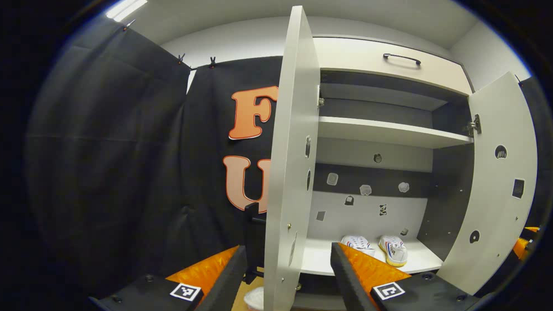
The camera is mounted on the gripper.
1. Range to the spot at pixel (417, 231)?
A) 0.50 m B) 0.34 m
A)
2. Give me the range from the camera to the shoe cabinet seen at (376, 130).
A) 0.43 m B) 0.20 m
A)
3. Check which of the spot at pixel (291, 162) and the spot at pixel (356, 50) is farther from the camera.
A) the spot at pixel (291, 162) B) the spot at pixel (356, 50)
B)
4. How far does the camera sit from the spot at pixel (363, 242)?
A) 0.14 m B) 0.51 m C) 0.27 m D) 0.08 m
B)
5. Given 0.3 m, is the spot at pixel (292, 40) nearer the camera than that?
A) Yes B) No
A)
